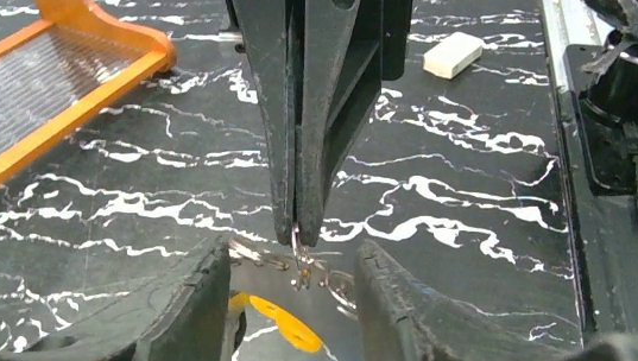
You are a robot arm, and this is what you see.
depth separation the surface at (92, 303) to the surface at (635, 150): 65 mm
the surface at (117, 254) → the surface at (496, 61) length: 385 mm
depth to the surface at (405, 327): 84 mm
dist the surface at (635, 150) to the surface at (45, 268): 427 mm
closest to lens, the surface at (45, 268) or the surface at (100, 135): the surface at (45, 268)
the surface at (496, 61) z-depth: 503 mm
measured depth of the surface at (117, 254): 346 mm
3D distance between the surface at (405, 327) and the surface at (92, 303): 288 mm
